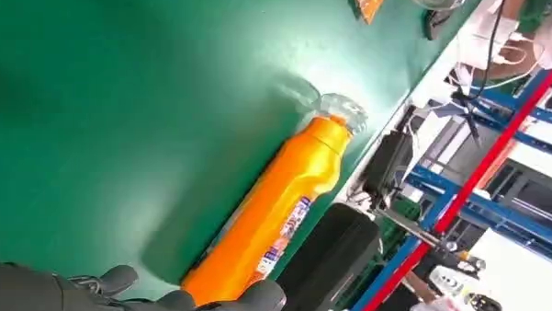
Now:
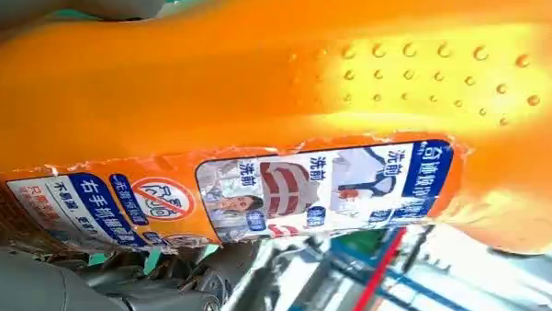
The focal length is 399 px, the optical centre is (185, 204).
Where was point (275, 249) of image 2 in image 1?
[410, 106]
